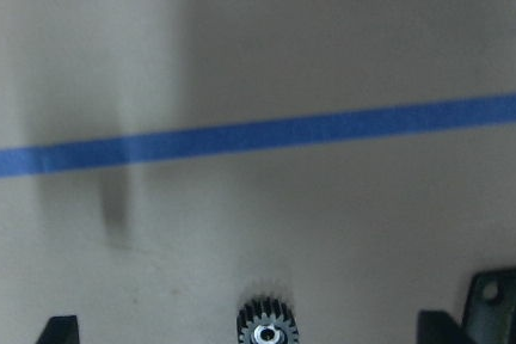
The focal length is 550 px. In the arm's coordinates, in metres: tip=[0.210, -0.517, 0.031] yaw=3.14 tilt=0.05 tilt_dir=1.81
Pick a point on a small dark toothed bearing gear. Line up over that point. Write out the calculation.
Small dark toothed bearing gear: pixel (268, 333)
Spot straight below the gripper: (235, 268)
Offset right in the image ~ 0.011 m
Offset up in the image ~ -0.023 m
Image right, in the arm's axes = (cos(yaw), sin(yaw)) = (cos(3.14), sin(3.14)) = (-1.000, 0.002)
Image up, in the arm's axes = (-sin(yaw), cos(yaw)) = (-0.002, -1.000)
Move = offset right * image right + offset up * image up = 0.011 * (-1.000, 0.002) + (-0.023) * (-0.002, -1.000) = (-0.011, 0.023) m
Goal = tip + move = (0.210, -0.517) + (-0.011, 0.023) = (0.199, -0.494) m
Distance to move = sqrt((-0.011)**2 + 0.023**2) = 0.025 m
Already lined up (within 0.02 m)? 0.025 >= 0.02, so no
